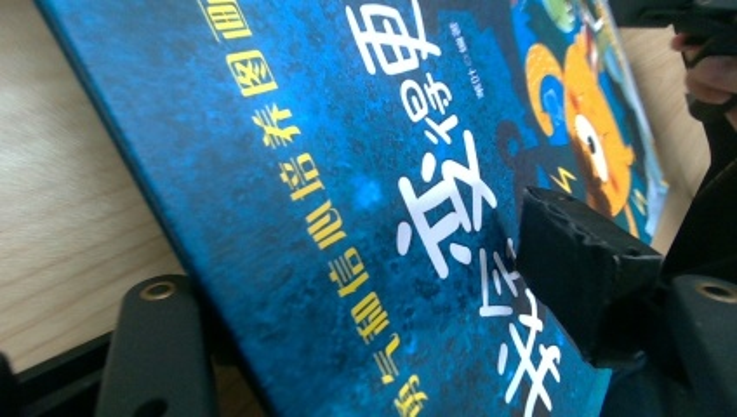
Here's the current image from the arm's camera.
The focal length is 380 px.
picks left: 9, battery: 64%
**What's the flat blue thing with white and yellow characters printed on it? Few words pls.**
A Chinese picture book

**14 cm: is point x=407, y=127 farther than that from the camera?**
no

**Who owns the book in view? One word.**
Unknown

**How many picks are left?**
There are 9 picks left.

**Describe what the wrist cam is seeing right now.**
A blue book with large white and smaller yellow Chinese characters lies on a light wood-grain surface, with an orange cartoon character on its cover. Black gripper parts show along the bottom edge and another dark device is at the top right, with part of a hand next to it.

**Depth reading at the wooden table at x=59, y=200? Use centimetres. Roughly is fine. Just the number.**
9

